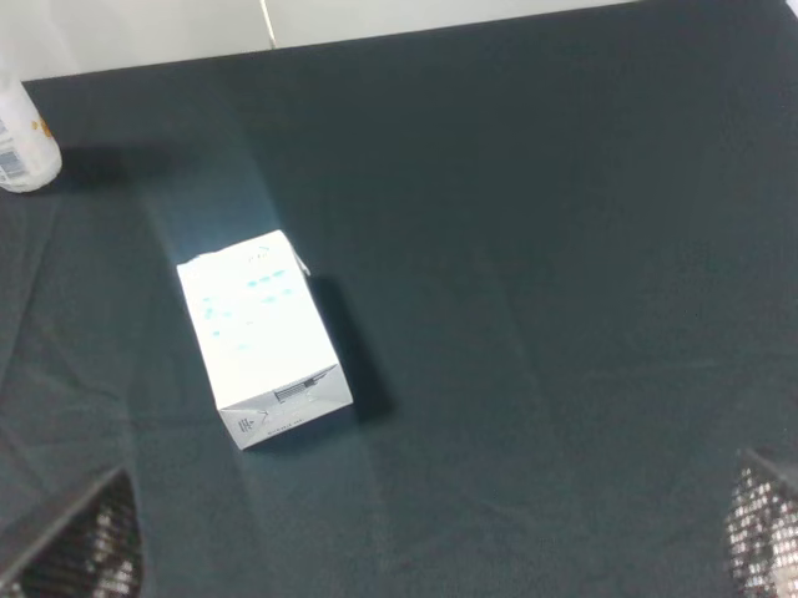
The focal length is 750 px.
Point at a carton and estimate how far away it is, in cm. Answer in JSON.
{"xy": [262, 339], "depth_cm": 38.1}
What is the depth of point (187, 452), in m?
0.410
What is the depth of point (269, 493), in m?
0.392
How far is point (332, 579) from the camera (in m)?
0.362
